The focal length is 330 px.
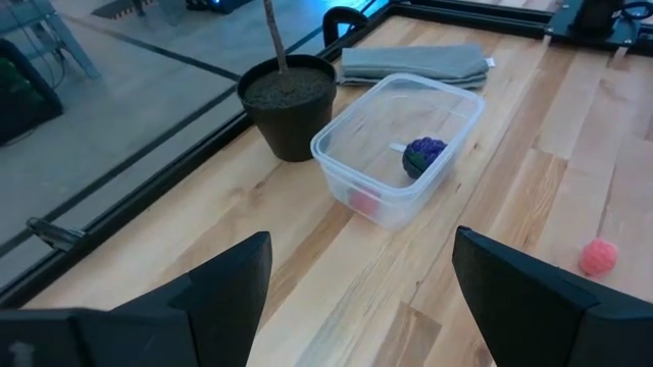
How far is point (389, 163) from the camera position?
1.378 ft

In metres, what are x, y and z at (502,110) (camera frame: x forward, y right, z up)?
(0.466, 0.245, 0.108)

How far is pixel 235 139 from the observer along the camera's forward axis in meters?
0.48

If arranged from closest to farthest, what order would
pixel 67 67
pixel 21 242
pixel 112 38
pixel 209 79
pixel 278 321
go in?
pixel 278 321 → pixel 21 242 → pixel 209 79 → pixel 67 67 → pixel 112 38

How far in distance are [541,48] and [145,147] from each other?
6.454ft

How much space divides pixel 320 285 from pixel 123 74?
2.89 metres

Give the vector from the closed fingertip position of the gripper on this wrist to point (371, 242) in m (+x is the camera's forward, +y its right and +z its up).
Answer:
(0.238, 0.034, -0.039)

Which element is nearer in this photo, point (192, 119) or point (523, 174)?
point (523, 174)

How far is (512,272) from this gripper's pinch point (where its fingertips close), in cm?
4.7

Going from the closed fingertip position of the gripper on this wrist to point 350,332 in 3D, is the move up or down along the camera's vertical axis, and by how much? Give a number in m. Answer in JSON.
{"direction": "down", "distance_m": 0.109}

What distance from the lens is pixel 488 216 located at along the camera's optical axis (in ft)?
1.16

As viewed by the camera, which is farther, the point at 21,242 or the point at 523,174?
the point at 21,242

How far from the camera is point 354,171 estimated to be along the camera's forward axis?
0.993 ft

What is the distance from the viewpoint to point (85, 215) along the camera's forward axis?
62.98 inches

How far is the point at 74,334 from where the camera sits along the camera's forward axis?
0.118 ft

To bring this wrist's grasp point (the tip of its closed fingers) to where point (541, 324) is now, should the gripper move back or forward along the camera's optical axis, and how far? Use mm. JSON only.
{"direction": "back", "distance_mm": 43}

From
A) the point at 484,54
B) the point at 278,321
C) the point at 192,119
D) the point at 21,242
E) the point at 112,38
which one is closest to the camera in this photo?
the point at 278,321

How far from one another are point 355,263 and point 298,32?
2774 millimetres

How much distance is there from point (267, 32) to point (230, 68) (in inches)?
24.17

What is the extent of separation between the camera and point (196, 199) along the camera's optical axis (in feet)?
1.35

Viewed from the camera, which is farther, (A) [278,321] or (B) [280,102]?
(B) [280,102]

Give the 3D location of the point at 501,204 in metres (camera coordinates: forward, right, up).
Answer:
(0.362, 0.189, -0.019)

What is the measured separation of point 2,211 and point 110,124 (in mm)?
725

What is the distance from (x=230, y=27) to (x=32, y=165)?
1.86m

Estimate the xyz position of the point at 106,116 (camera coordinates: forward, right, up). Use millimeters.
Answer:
(2170, -1479, 464)

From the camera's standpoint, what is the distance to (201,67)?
8.126 feet

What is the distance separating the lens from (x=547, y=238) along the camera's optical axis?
329 mm
